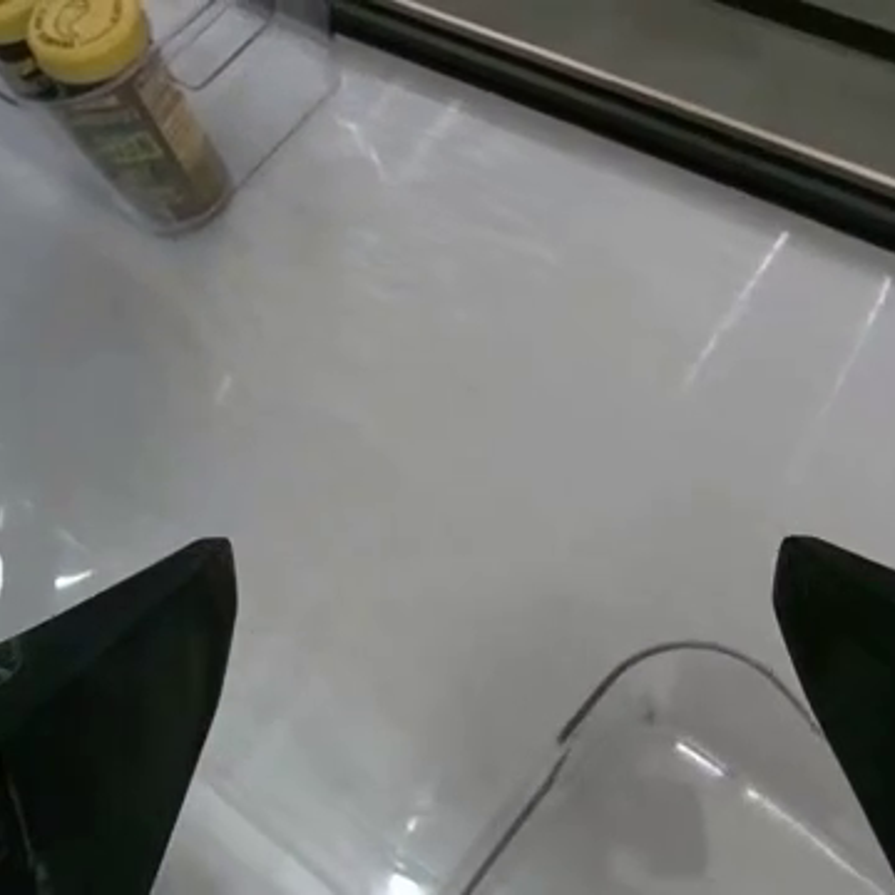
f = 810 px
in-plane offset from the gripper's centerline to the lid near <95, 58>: 16cm left; 9cm up
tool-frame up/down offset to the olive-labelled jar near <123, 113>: 7cm up
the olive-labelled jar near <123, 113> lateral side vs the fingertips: left
